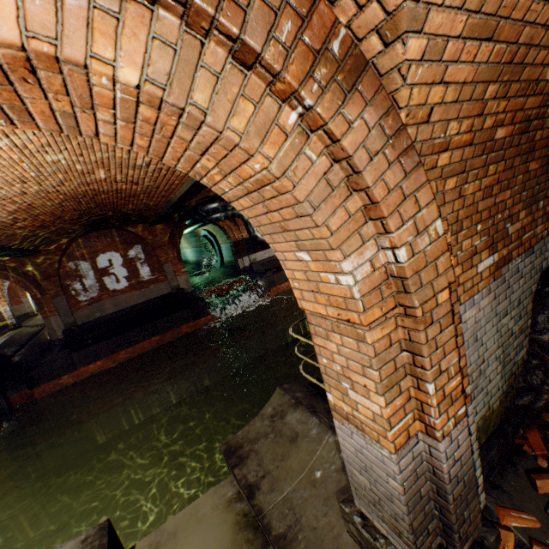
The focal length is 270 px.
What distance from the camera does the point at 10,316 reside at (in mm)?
19734

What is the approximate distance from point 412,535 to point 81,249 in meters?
15.6

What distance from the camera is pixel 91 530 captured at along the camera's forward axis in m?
3.65

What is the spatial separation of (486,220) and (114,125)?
9.55ft

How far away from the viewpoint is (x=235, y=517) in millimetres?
3541

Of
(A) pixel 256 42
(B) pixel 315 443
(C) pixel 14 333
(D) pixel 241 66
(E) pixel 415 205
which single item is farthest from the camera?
(C) pixel 14 333

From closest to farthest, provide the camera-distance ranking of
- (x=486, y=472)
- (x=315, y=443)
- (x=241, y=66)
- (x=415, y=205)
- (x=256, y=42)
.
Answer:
1. (x=256, y=42)
2. (x=241, y=66)
3. (x=415, y=205)
4. (x=486, y=472)
5. (x=315, y=443)

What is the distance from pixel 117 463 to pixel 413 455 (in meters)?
13.8

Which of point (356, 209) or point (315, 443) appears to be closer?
point (356, 209)

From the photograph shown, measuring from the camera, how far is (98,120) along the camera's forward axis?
1307mm

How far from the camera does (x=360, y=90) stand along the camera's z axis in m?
1.32

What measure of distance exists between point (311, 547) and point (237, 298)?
12.6m

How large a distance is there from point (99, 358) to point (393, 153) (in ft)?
45.6

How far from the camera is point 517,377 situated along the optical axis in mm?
3141

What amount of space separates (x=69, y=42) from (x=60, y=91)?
0.84 ft

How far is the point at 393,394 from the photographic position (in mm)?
1856

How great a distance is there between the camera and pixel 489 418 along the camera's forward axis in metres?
2.85

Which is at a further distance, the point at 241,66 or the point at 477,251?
the point at 477,251

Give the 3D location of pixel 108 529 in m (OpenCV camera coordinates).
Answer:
(-2.19, 3.36, 3.62)

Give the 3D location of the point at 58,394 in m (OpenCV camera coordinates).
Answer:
(-8.87, 4.92, 11.29)

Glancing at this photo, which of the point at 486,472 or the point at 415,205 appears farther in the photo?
the point at 486,472

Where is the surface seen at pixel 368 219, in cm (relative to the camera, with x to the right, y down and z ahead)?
(54, -32, 158)

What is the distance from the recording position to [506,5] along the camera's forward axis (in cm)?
136
